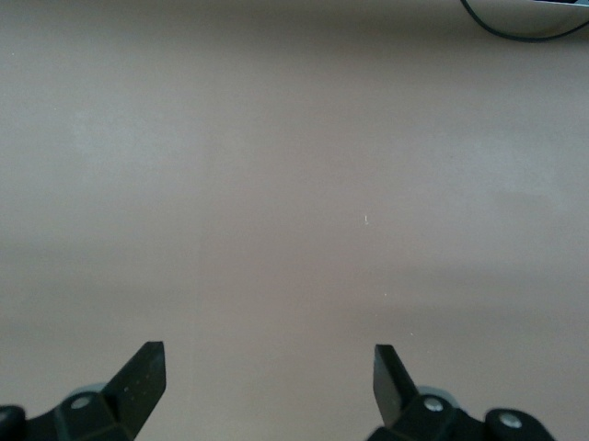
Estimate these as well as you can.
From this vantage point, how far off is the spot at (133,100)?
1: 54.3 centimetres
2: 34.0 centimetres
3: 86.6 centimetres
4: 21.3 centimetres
1
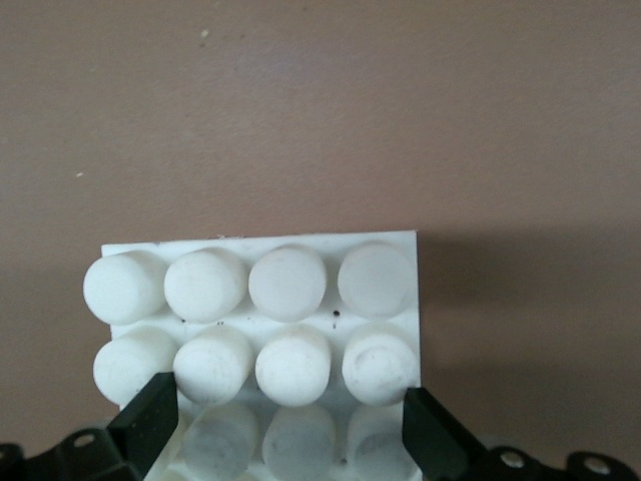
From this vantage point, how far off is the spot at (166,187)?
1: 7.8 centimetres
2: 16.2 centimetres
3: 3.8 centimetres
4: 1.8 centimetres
2
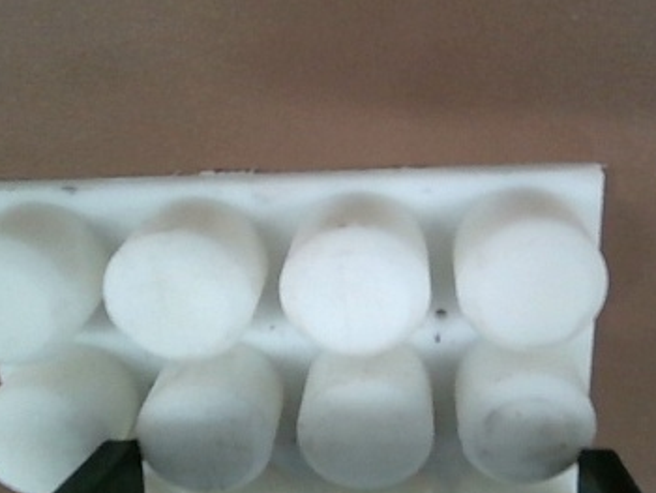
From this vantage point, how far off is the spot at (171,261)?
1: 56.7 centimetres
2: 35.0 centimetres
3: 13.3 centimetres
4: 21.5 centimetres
3
